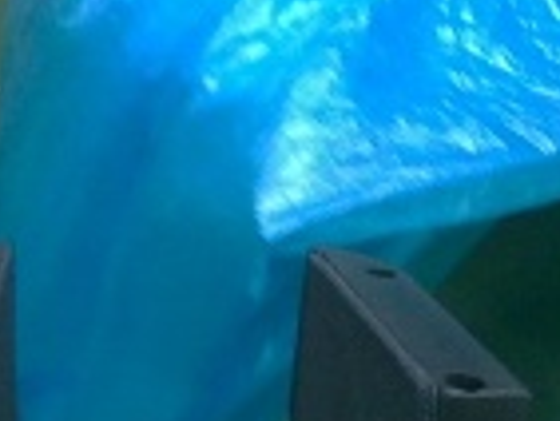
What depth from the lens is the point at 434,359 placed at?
0.269 feet

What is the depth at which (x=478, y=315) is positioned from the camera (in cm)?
26.0

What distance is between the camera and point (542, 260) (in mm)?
247

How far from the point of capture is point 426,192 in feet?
0.49

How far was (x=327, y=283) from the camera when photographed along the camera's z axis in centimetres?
9.9
